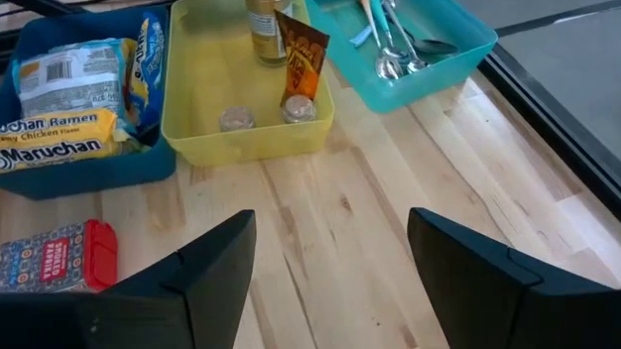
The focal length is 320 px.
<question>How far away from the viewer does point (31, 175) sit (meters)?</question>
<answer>0.31 meters</answer>
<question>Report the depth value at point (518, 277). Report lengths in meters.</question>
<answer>0.06 meters</answer>
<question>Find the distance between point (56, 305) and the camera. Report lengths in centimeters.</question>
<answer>3 centimeters</answer>
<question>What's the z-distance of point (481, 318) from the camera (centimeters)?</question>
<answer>8 centimeters</answer>
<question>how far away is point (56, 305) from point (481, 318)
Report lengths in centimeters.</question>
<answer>8 centimeters</answer>
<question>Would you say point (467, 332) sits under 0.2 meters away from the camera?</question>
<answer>Yes</answer>
